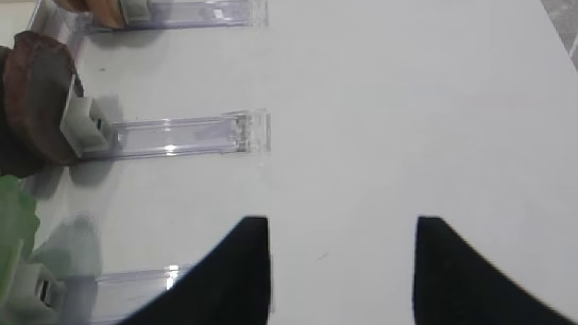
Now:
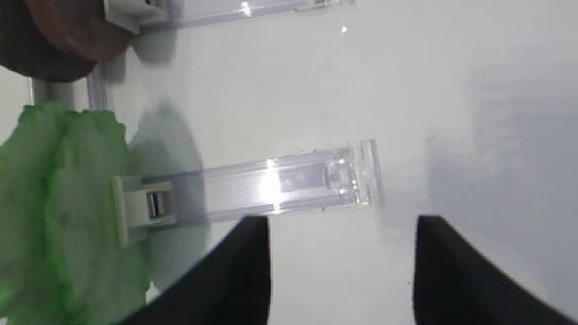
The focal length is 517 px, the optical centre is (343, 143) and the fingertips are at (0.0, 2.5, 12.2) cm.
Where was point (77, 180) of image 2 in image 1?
out of view
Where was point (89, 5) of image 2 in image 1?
[51, 115]
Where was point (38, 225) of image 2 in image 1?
out of view
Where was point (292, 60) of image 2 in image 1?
[210, 188]
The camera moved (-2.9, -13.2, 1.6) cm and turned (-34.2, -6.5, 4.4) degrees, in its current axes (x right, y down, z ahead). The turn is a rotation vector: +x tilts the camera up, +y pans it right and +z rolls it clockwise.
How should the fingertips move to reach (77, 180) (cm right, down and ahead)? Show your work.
Match in image 1: out of view, so can't triangulate
Estimated depth ≈ 24.9 cm
Right of the camera = (x − centre x) × depth ÷ focal length = (77 − 343) × 24.9 ÷ 517 = -12.8 cm
Down from the camera = (y − centre y) × depth ÷ focal length = (180 − 143) × 24.9 ÷ 517 = 1.8 cm
Offset = (right, down, depth) − fingertips = (-12.8, 1.8, 24.9) − (0.0, 2.5, 12.2) = (-12.8, -0.7, 12.7) cm
If I closed now, would that point be between the fingertips? no
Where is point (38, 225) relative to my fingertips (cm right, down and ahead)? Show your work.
Match in image 1: out of view, so can't triangulate
Estimated depth ≈ 22.7 cm
Right of the camera ≈ -13.2 cm
Down from the camera ≈ 3.6 cm
Offset = (right, down, depth) − fingertips = (-13.2, 3.6, 22.7) − (0.0, 2.5, 12.2) = (-13.2, 1.1, 10.5) cm
If I closed now, would that point be between the fingertips? no
